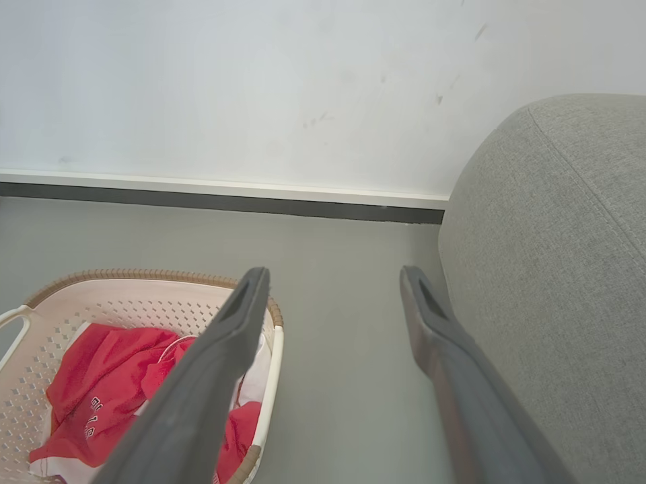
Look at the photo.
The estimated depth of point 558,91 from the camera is 47.8 centimeters.
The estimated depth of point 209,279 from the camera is 40.7 centimeters.
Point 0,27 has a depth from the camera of 51.4 centimeters.
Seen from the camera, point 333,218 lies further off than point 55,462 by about 35.3 centimeters.
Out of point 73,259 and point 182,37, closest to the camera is point 182,37.
